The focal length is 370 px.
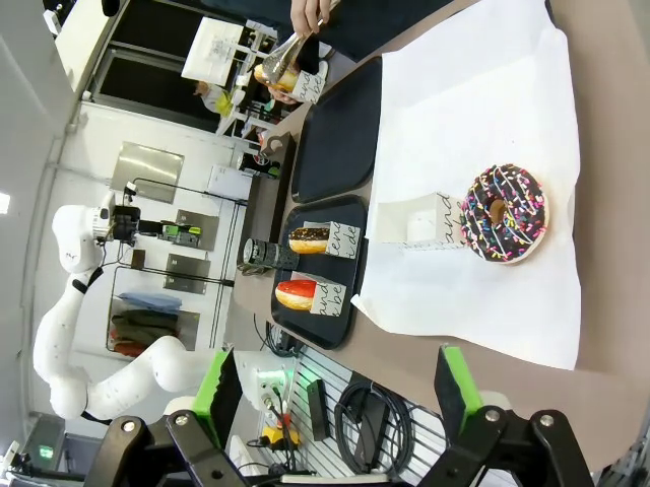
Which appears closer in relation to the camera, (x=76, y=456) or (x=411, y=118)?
(x=411, y=118)

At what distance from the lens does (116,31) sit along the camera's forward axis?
11.586ft

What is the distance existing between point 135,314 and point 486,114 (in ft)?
14.483

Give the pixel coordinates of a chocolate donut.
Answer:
(505,213)

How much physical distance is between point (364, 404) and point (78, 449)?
4213 millimetres

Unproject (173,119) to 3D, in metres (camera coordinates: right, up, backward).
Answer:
(-1.725, 1.602, -3.942)

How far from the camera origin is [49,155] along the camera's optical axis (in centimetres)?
322.2

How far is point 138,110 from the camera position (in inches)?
148.75

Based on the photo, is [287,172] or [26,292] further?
[26,292]

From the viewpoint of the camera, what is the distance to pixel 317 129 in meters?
0.742

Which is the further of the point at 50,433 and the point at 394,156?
the point at 50,433

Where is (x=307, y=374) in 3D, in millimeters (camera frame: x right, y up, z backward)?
(-31, -301, -898)

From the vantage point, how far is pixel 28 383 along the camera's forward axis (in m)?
3.319

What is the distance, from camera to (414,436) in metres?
0.556

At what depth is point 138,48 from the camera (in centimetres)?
367.5

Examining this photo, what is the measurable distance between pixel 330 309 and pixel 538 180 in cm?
36.5

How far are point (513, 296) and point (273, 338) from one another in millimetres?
790

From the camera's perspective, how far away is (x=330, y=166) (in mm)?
659
